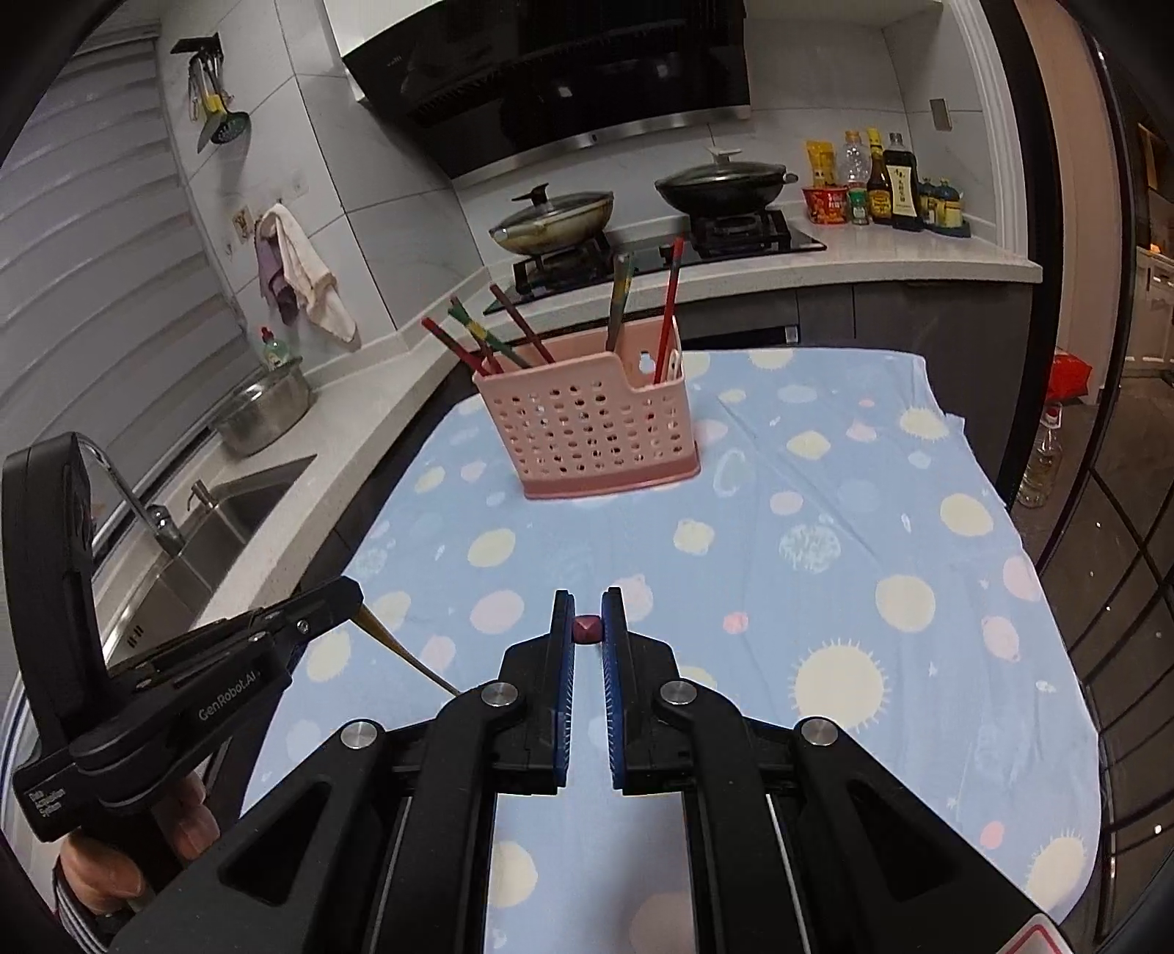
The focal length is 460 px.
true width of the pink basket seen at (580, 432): 18.0 centimeters.
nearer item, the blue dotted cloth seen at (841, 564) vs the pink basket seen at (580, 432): The blue dotted cloth.
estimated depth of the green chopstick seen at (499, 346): 36.1 centimeters.
